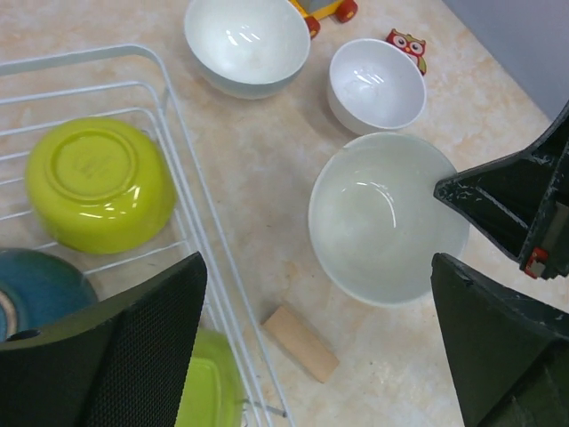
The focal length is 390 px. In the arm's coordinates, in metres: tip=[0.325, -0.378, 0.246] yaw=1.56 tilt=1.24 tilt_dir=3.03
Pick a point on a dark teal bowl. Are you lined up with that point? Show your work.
Dark teal bowl: pixel (7, 289)
Going straight down, the gripper lands at: (252, 318)
Offset right in the image ≈ -0.158 m
Offset up in the image ≈ 0.003 m
Image right, in the arm's axes = (cos(yaw), sin(yaw)) = (cos(1.56), sin(1.56)) = (0.011, 1.000)
Image up, in the arm's axes = (-sin(yaw), cos(yaw)) = (-1.000, 0.011)
Move = offset right × image right + offset up × image up = -0.158 × (0.011, 1.000) + 0.003 × (-1.000, 0.011) = (-0.005, -0.158) m
New position = tip + move = (0.325, -0.378) + (-0.005, -0.158) = (0.320, -0.536) m
Length of the move = √((-0.005)² + (-0.158)²) = 0.158 m
Lined up (within 0.02 m)? 0.158 ≥ 0.02, so no
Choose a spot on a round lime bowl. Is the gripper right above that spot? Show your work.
Round lime bowl: pixel (100, 186)
Going straight down, the gripper lands at: (252, 318)
Offset right in the image ≈ -0.125 m
Offset up in the image ≈ 0.083 m
Image right, in the arm's axes = (cos(yaw), sin(yaw)) = (cos(1.56), sin(1.56)) = (0.011, 1.000)
Image up, in the arm's axes = (-sin(yaw), cos(yaw)) = (-1.000, 0.011)
Move = offset right × image right + offset up × image up = -0.125 × (0.011, 1.000) + 0.083 × (-1.000, 0.011) = (-0.084, -0.124) m
New position = tip + move = (0.325, -0.378) + (-0.084, -0.124) = (0.241, -0.502) m
Length of the move = √((-0.084)² + (-0.124)²) = 0.150 m
Lined up (within 0.02 m)? 0.150 ≥ 0.02, so no
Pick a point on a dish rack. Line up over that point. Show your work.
Dish rack: pixel (3, 101)
Going straight down, the gripper lands at: (252, 318)
Offset right in the image ≈ -0.207 m
Offset up in the image ≈ 0.148 m
Image right, in the arm's axes = (cos(yaw), sin(yaw)) = (cos(1.56), sin(1.56)) = (0.011, 1.000)
Image up, in the arm's axes = (-sin(yaw), cos(yaw)) = (-1.000, 0.011)
Move = offset right × image right + offset up × image up = -0.207 × (0.011, 1.000) + 0.148 × (-1.000, 0.011) = (-0.150, -0.205) m
New position = tip + move = (0.325, -0.378) + (-0.150, -0.205) = (0.175, -0.583) m
Length of the move = √((-0.150)² + (-0.205)²) = 0.254 m
Lined up before moving (within 0.02 m)? 0.254 ≥ 0.02, so no
